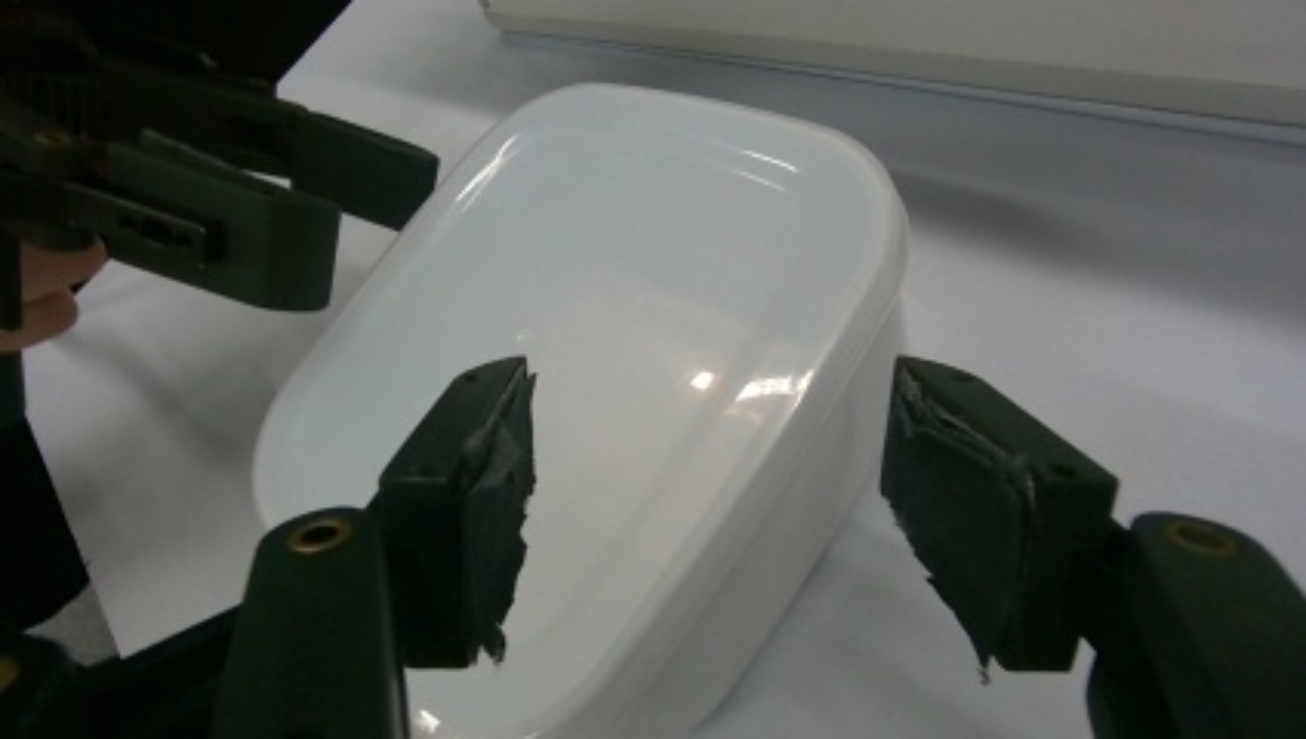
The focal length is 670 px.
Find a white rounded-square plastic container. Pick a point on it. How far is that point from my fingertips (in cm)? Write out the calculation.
Where the fingertips would meet: at (704, 408), depth ~ 11.2 cm
White rounded-square plastic container: at (654, 241), depth ~ 12.8 cm
Ahead = object depth - fingertip depth = 12.8 - 11.2 = 1.6 cm
Right of the fingertips ~ -0.8 cm
Down from the fingertips ~ -3.1 cm
Total distance = sqrt(ahead**2 + right**2 + down**2) = sqrt(1.6**2 + (-0.8)**2 + (-3.1)**2) = 3.6 cm
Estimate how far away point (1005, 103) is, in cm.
18.3
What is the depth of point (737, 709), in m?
0.144
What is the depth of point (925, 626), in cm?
13.6
